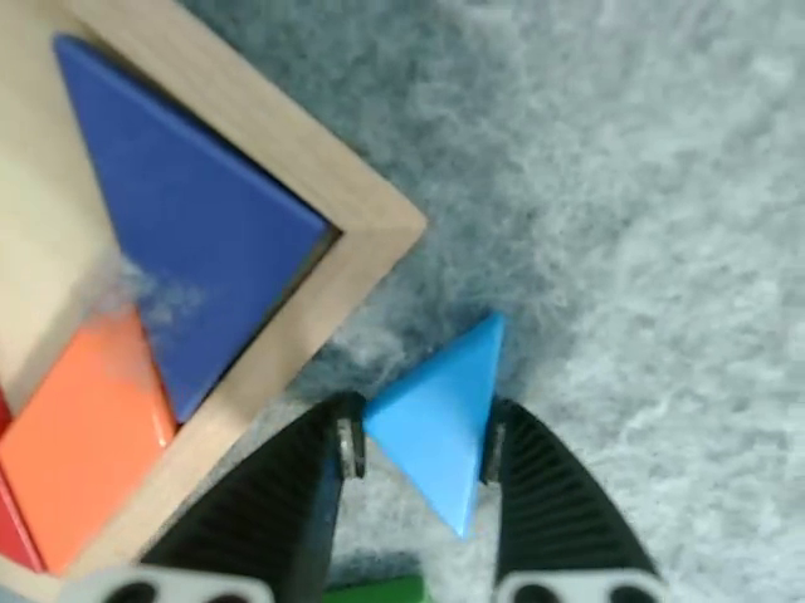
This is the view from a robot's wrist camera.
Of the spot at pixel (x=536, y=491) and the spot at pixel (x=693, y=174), the spot at pixel (x=693, y=174) is lower.
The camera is 0.102 m above the table.
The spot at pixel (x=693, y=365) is 0.000 m above the table.
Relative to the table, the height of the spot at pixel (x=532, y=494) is 0.029 m.
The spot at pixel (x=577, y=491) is 0.029 m above the table.
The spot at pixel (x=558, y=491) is 0.029 m above the table.
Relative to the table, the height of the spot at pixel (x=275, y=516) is 0.035 m.
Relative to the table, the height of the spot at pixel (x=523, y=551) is 0.040 m.
